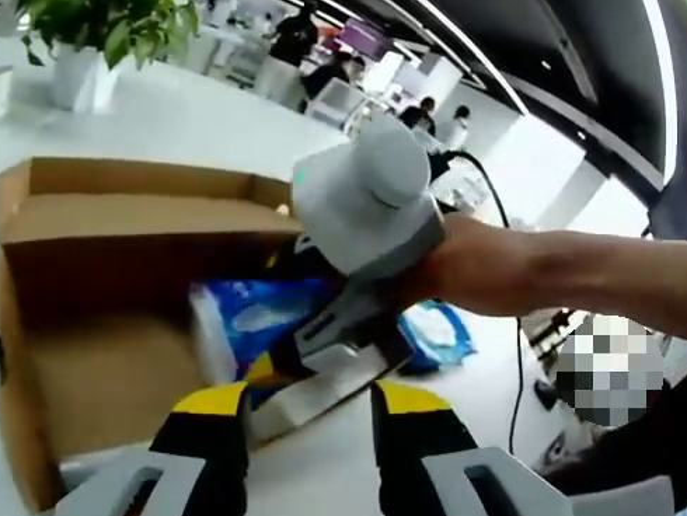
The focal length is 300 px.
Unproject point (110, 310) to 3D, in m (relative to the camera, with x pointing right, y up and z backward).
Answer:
(-0.192, -0.045, -0.188)

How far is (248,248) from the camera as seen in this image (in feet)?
0.815

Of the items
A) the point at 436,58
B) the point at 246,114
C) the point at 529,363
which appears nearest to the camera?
the point at 529,363

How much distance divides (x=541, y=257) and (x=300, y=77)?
2.929 m

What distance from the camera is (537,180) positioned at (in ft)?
14.268

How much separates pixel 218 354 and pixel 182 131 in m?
0.456

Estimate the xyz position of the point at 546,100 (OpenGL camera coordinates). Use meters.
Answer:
(3.687, 2.740, -3.808)

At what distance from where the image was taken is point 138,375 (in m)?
0.173

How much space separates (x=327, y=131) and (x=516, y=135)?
537.7 centimetres

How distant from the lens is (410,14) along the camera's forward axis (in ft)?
13.418

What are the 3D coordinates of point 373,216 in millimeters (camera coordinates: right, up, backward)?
(15, 20, -142)

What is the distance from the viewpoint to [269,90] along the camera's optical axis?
8.033 ft

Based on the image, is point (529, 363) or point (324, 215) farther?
point (529, 363)

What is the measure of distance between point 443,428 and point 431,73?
265.45 inches

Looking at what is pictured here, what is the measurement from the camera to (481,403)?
396 millimetres

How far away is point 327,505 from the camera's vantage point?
183 mm

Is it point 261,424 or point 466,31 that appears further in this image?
point 466,31

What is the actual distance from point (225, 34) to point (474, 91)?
17.657ft

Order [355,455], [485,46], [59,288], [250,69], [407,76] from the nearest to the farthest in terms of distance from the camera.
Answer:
1. [59,288]
2. [355,455]
3. [250,69]
4. [407,76]
5. [485,46]

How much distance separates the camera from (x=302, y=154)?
2.232 feet

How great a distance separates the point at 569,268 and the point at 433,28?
20.038 feet

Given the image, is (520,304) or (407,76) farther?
(407,76)

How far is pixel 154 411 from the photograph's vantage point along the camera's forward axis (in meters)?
0.163
